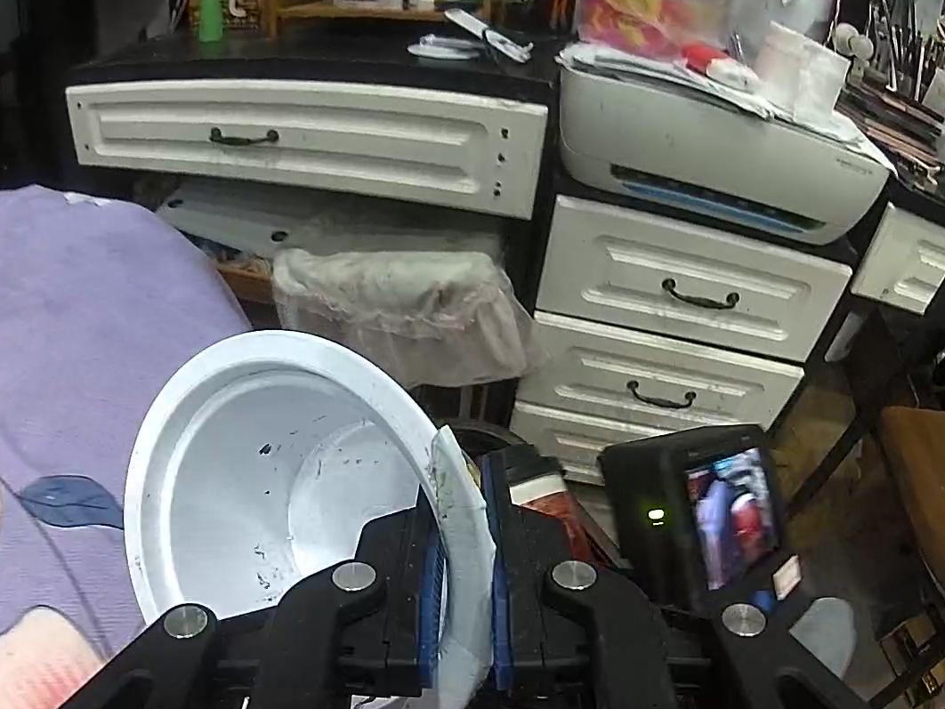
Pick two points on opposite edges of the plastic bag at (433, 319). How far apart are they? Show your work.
Actual size ≈ 37.1 cm
Opposite edges: (279, 316), (532, 321)
Size in the image = sqrt((532 - 279)^2 + (321 - 316)^2) = 253 px
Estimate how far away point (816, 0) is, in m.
0.697
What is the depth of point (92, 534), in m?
0.157
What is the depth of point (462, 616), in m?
0.083
